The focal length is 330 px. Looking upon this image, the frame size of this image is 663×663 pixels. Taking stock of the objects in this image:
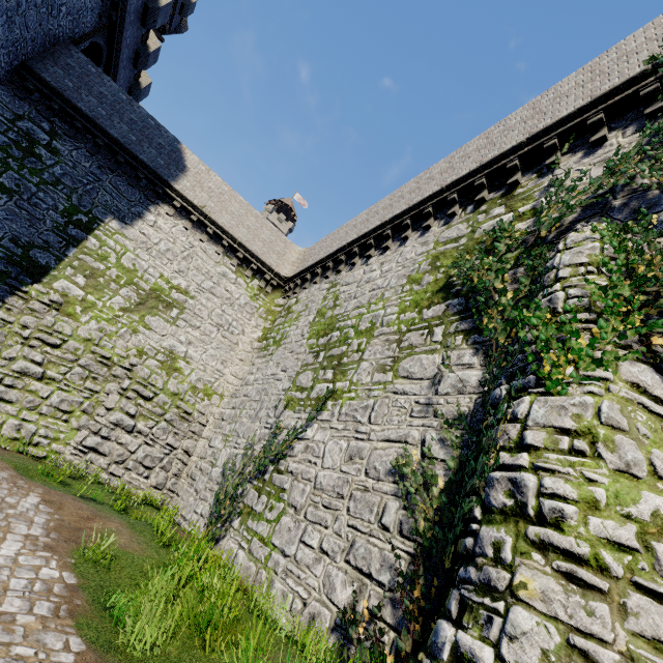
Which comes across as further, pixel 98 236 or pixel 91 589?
pixel 98 236

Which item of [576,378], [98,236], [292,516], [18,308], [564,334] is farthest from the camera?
[98,236]

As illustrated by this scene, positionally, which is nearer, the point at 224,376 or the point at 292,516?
the point at 292,516

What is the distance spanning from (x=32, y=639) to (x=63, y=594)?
1.29 m

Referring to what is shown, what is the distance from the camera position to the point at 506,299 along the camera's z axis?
7.01 m

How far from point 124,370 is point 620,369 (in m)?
16.5

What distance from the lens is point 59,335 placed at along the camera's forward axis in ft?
44.0

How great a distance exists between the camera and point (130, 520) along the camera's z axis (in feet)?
30.1

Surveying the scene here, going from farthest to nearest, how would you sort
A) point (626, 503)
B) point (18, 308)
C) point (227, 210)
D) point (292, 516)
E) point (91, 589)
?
point (227, 210) → point (18, 308) → point (292, 516) → point (91, 589) → point (626, 503)

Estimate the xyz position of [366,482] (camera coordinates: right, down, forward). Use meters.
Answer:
(0.76, 3.29, 7.23)

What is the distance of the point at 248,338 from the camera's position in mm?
18672

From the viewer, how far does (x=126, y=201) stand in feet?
53.0

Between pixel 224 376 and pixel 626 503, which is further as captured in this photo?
pixel 224 376

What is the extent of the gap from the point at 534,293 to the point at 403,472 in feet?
14.3

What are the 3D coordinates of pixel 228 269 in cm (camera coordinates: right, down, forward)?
(-583, -349, 1877)

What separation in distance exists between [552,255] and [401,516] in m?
5.87

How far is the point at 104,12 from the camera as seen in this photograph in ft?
52.9

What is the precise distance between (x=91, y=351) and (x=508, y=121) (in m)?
18.1

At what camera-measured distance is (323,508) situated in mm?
7699

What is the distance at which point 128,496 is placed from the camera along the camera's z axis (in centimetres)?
1148

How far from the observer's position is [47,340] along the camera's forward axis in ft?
42.8

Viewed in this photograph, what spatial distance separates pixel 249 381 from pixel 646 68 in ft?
54.1

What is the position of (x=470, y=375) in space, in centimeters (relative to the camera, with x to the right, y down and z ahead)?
(289, 91, 687)
